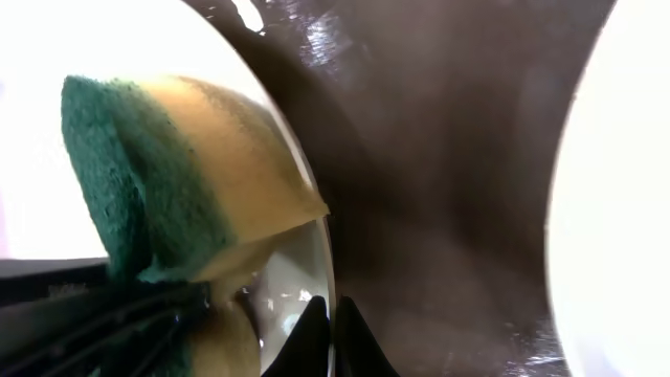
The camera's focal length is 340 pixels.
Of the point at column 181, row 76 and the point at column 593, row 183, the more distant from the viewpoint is the point at column 181, row 76.
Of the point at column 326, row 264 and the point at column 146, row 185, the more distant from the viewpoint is the point at column 326, row 264.
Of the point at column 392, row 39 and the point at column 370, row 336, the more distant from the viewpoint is the point at column 392, row 39.
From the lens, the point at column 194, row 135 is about 78 mm away.
